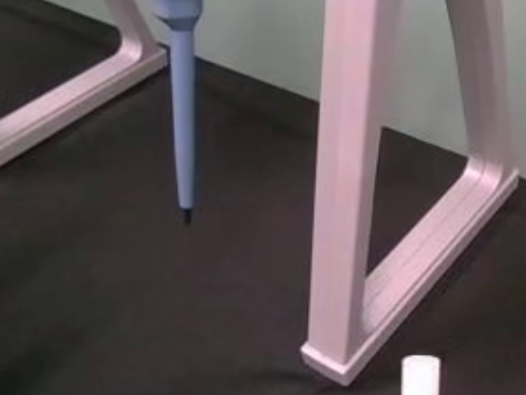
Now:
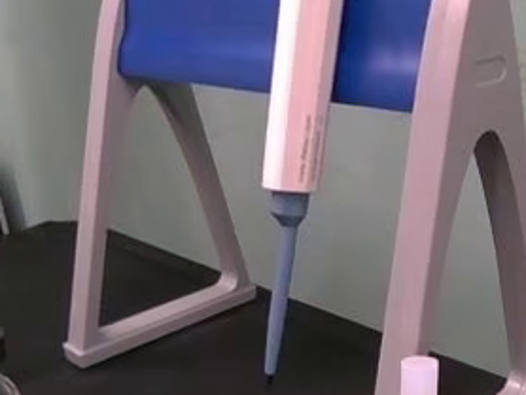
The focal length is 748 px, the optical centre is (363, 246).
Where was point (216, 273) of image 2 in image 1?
[116, 33]
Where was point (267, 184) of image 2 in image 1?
out of view
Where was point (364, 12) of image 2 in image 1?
out of view
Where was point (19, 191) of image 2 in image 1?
out of view
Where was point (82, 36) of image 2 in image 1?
out of view
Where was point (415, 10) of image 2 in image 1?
out of view
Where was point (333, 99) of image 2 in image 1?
out of view
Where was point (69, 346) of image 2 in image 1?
out of view
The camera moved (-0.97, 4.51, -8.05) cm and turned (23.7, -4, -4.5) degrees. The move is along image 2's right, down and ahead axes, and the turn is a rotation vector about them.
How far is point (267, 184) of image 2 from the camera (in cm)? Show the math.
Same point in image 1: out of view, so can't triangulate
Depth by eye ≈ 36.8 cm
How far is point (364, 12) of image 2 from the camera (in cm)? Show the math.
Same point in image 1: out of view, so can't triangulate
Depth by eye ≈ 36.2 cm
